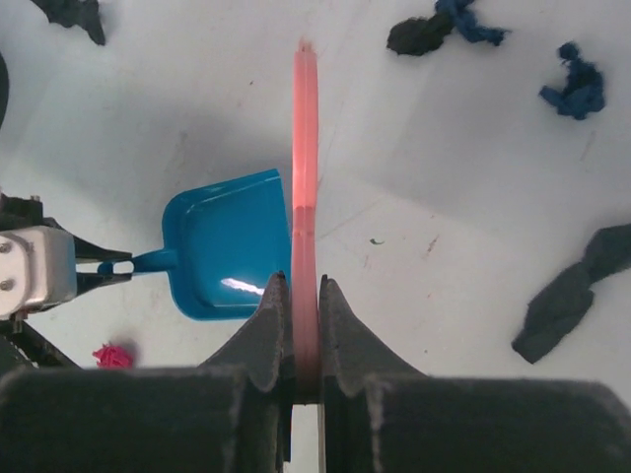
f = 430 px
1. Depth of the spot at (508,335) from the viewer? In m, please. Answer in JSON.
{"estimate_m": 0.321}
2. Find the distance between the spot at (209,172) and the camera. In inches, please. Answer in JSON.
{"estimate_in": 17.1}
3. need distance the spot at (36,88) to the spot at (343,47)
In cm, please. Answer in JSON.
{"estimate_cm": 40.9}
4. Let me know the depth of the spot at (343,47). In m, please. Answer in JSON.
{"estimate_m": 0.409}
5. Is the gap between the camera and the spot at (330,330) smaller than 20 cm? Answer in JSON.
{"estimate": true}
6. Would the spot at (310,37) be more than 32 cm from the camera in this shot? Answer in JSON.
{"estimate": true}
